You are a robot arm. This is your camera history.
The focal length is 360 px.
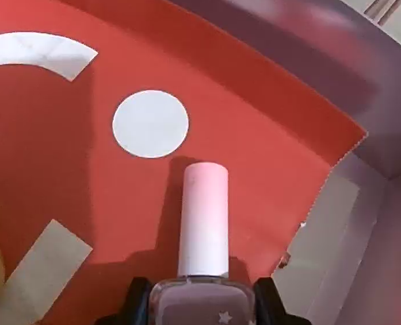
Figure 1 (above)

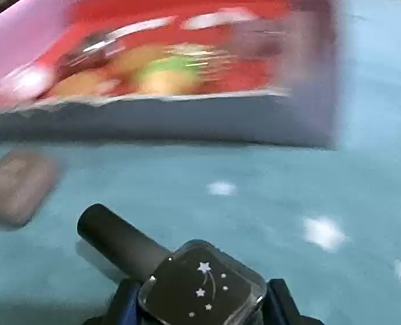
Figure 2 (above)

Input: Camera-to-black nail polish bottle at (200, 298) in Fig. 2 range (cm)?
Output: 10.2 cm, roughly.
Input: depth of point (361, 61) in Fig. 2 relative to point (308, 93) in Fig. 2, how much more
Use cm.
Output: Just about 8.4 cm.
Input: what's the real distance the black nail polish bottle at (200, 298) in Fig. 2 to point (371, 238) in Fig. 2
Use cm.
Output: My estimate is 8.1 cm.
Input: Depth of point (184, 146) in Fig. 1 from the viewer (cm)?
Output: 14.6 cm or so.
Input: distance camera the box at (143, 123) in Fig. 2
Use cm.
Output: It's about 19.3 cm away.
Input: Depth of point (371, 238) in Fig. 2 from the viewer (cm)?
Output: Around 13.6 cm.
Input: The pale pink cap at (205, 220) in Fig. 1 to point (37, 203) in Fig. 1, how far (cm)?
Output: Roughly 6.8 cm in a straight line.
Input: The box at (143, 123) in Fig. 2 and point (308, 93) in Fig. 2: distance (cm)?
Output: About 9.0 cm, straight-line.
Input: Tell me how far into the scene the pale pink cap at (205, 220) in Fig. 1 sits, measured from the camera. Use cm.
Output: The pale pink cap at (205, 220) in Fig. 1 sits about 12.0 cm away.
